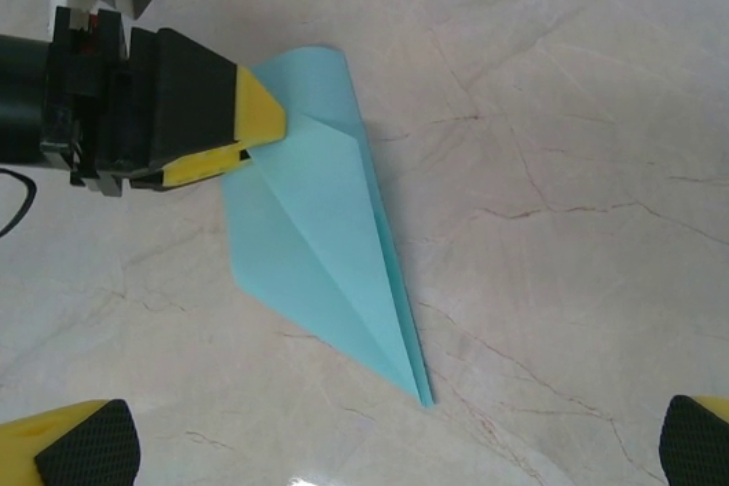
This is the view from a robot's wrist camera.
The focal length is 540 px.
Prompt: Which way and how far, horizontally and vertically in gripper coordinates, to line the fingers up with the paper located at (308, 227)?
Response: left: 44 millimetres; down: 53 millimetres

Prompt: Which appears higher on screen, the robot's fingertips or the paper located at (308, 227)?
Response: the paper located at (308, 227)

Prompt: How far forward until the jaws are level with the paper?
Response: about 180 millimetres

